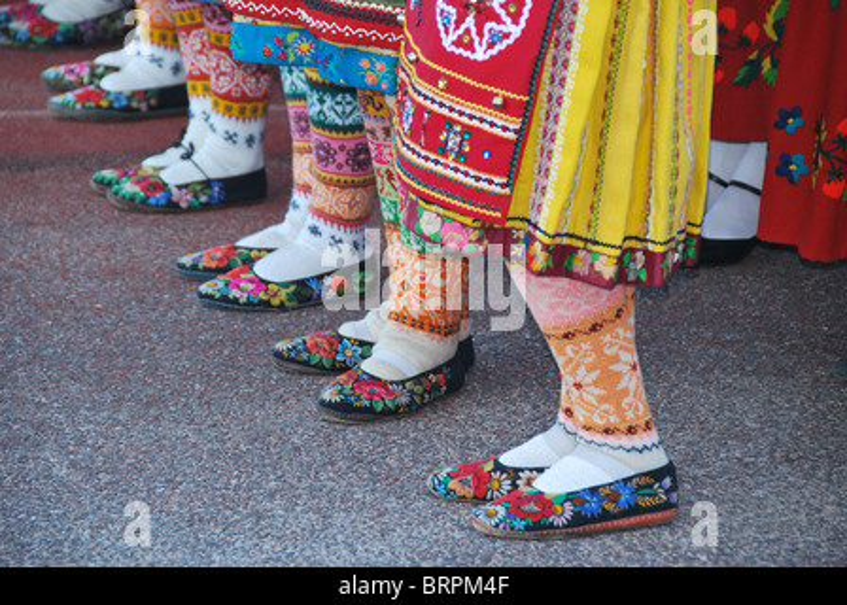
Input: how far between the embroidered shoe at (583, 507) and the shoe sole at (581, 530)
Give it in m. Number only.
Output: 0.03
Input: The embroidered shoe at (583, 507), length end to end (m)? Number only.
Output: 0.24
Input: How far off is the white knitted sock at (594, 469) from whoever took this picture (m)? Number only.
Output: 2.14
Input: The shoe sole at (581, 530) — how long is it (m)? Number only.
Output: 0.24
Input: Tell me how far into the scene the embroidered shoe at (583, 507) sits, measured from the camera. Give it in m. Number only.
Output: 2.13
